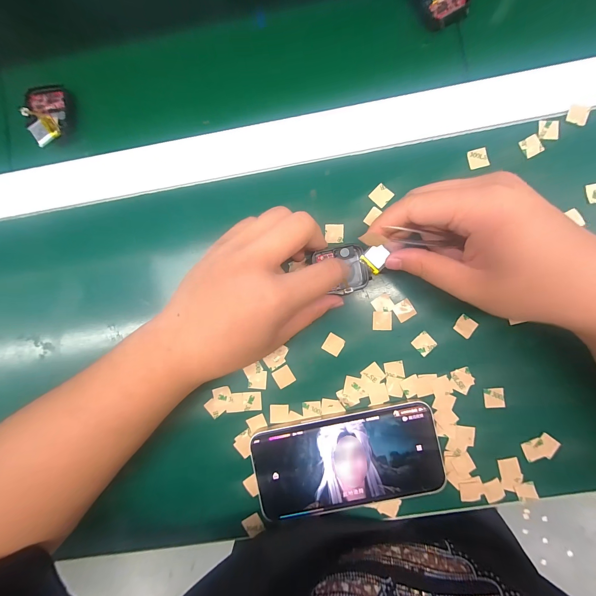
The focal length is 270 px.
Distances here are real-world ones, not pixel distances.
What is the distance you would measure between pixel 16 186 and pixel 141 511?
1011mm

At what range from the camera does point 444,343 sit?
0.220 metres

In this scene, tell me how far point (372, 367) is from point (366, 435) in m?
0.053

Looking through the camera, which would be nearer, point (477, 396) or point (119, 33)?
point (477, 396)

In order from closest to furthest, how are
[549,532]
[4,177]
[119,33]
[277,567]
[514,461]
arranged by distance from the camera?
[277,567]
[514,461]
[4,177]
[549,532]
[119,33]

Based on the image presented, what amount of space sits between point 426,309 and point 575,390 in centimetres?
12.9

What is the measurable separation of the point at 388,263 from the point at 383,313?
45mm

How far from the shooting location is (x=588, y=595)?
0.887 metres

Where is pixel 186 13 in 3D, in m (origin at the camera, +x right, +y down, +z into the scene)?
(-0.613, -1.559, 1.500)

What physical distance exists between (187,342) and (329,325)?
10.9 centimetres

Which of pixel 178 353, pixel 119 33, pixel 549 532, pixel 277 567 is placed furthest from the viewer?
pixel 119 33

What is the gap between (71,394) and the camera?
0.180m

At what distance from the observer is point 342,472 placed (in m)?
0.213

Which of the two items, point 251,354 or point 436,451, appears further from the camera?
point 436,451

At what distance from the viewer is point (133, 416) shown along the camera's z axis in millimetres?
175

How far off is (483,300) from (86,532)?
0.337 m

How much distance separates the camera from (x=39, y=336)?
0.234 metres

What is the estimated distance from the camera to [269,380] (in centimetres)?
22.6

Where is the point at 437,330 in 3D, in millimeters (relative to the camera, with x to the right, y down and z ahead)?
(112, 26, 221)

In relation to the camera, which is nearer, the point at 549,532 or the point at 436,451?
the point at 436,451

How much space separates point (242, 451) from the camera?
0.225 metres

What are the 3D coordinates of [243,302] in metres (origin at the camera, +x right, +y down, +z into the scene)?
(-0.031, 0.003, 0.155)

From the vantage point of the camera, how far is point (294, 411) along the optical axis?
0.224m
